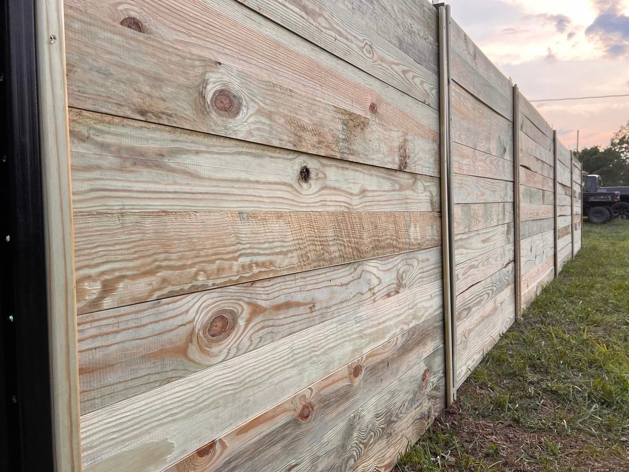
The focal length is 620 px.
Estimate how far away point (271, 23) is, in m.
1.93
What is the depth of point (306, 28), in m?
2.09
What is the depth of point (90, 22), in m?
1.42
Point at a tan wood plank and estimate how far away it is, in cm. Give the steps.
Location: (224, 98)
Edge pixels: (68, 53), (436, 161)
Size in the image = √((436 − 68)² + (161 − 53)²) = 384 px
Physical size ≈ 105.0 cm
Distance = focal length × physical size ÷ size in the image = 620 × 105.0 ÷ 384 = 169.5 cm
